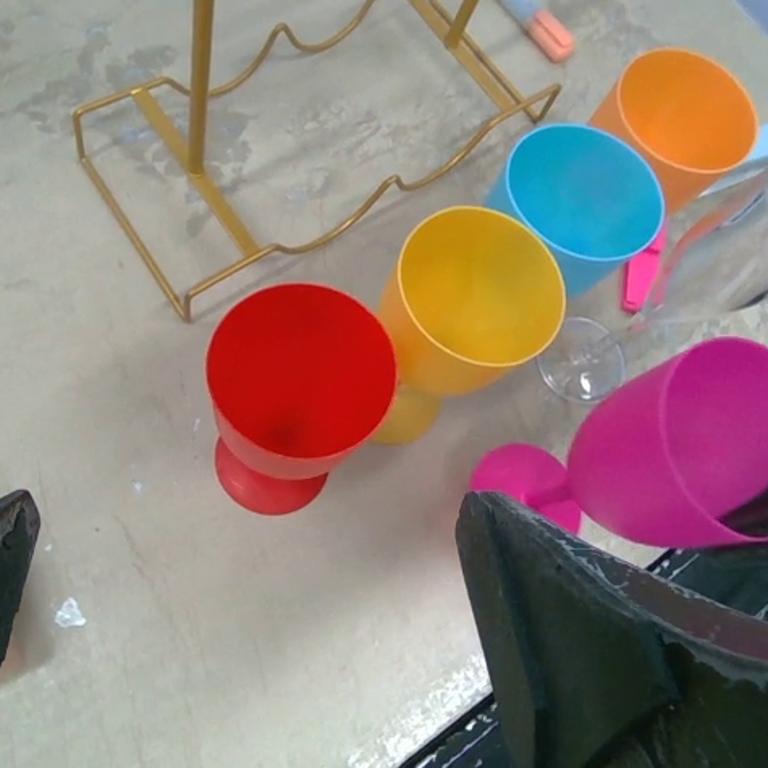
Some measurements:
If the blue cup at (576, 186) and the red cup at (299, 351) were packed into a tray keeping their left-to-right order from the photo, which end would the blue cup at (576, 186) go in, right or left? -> right
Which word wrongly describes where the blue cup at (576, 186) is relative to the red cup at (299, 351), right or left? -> left
